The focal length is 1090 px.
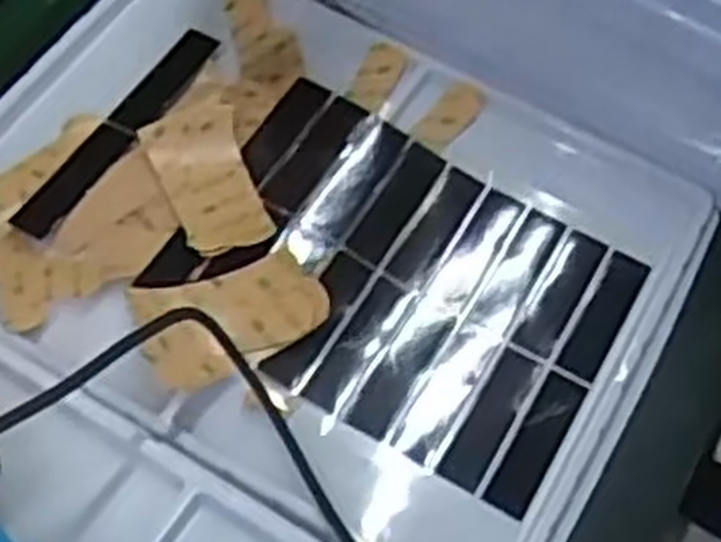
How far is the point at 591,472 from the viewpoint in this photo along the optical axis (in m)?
0.456

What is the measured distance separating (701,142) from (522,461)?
17.4 cm

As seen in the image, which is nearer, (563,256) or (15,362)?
(15,362)

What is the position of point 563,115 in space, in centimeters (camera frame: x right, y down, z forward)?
(10.1, -7.7, 53.9)

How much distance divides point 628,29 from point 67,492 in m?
0.308

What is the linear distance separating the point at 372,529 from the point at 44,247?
0.195m

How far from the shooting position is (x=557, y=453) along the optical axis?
18.11 inches

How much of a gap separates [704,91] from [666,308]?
0.325 ft

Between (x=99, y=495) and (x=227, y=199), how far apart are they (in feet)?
0.490

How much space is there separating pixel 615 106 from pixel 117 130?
0.239 m

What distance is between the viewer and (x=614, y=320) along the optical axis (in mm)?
491

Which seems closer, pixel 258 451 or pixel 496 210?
pixel 258 451

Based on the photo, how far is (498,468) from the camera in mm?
455

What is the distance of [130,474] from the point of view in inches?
16.38

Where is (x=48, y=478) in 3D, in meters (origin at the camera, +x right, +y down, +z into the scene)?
(-0.122, 0.081, 0.428)

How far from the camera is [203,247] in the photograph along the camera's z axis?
490 mm

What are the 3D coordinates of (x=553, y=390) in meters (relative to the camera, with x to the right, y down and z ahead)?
(0.085, 0.053, 0.474)

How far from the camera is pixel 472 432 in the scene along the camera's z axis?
0.463 metres

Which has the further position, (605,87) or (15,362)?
(605,87)

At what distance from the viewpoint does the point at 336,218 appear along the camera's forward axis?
0.503 m

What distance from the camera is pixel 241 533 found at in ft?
1.330
